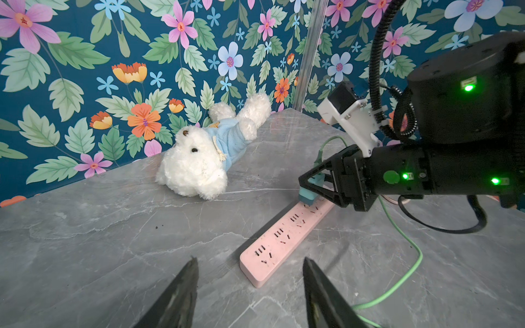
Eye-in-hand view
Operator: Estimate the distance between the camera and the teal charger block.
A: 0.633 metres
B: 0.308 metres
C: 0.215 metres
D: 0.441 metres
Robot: B
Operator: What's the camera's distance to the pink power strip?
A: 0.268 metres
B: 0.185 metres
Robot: A
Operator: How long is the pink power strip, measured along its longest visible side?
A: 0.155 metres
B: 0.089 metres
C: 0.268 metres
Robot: A
